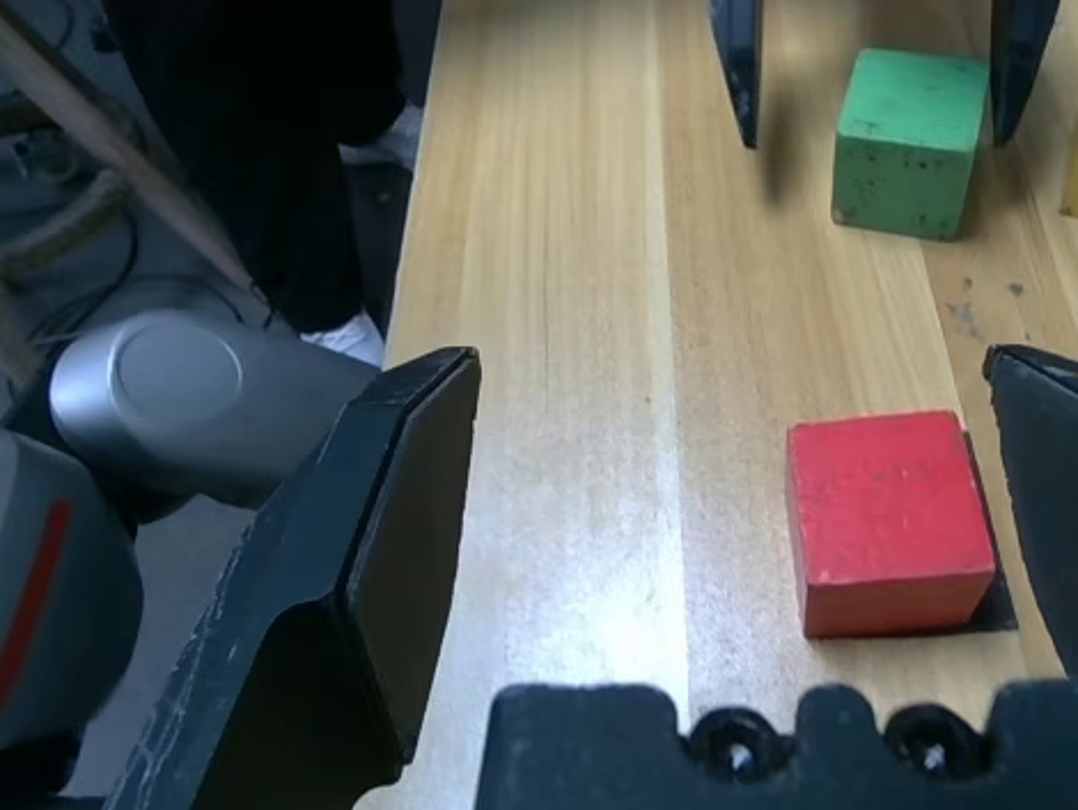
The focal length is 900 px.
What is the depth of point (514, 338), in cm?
28.0
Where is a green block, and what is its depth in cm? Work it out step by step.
Location: (914, 104)
Endpoints: (894, 233), (921, 54)
Size in the image = √((921 - 894)² + (233 - 54)²) = 181 px
True size ≈ 5.5 cm
Distance from the camera = focal length × true size / size in the image = 900 × 5.5 / 181 = 27.3 cm
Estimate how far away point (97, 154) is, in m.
1.15
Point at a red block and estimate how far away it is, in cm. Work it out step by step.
Location: (888, 522)
Endpoints: (878, 416), (902, 632)
Size in the image = √((902 - 878)² + (632 - 416)²) = 217 px
True size ≈ 5.1 cm
Distance from the camera = focal length × true size / size in the image = 900 × 5.1 / 217 = 21.2 cm
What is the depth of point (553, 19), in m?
0.37
